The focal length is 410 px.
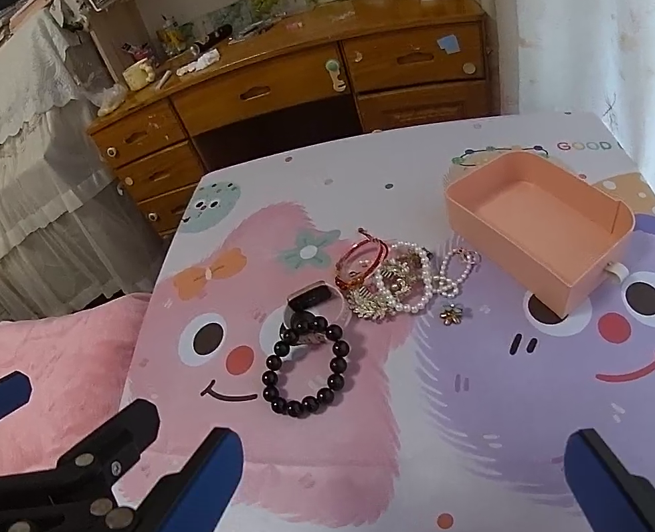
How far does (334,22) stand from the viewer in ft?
3.170

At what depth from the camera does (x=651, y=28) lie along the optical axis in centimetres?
29.3

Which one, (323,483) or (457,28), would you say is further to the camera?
(457,28)

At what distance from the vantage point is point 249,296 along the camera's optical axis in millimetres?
466

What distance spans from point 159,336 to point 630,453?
512 mm

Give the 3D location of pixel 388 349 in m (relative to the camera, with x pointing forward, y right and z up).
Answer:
(0.364, 0.055, -0.076)

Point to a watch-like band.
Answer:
(312, 303)

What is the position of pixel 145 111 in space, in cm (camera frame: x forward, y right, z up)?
(106.5, -54.9, 45.8)

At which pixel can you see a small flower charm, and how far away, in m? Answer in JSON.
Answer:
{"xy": [453, 315], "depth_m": 0.364}

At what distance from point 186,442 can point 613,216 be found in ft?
1.627

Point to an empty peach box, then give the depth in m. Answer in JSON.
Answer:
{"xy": [536, 230], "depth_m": 0.396}

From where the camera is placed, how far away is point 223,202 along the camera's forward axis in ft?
2.032

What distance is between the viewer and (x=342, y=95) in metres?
1.001

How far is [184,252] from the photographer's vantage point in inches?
22.43

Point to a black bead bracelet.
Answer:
(306,370)

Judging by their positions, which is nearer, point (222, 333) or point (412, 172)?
point (222, 333)

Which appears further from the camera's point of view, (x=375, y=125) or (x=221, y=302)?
(x=375, y=125)

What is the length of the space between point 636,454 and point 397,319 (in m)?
0.249

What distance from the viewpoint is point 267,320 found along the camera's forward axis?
0.434 m

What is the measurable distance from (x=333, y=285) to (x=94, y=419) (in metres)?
0.531

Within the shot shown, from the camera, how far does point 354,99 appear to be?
3.358ft
